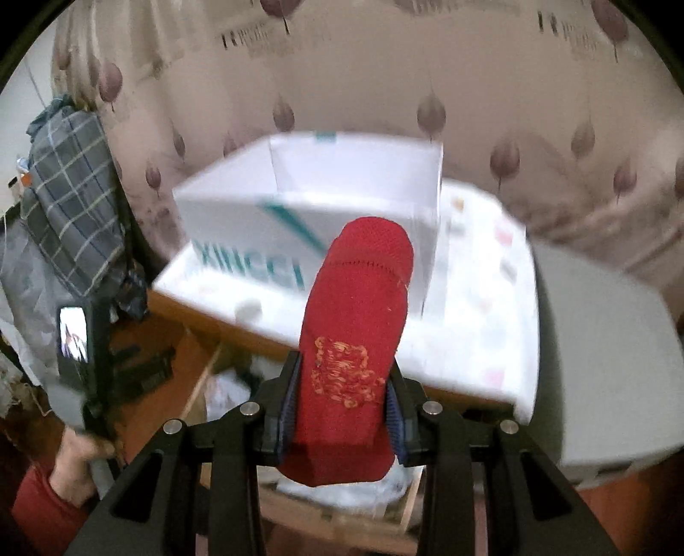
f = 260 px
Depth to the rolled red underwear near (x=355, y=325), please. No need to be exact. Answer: approx. 10 cm
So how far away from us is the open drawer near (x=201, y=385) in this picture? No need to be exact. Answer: approx. 38 cm
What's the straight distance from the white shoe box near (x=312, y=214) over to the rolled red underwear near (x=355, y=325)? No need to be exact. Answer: approx. 13 cm
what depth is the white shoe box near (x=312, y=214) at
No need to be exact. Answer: approx. 20 cm
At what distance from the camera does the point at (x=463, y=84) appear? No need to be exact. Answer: approx. 30 cm
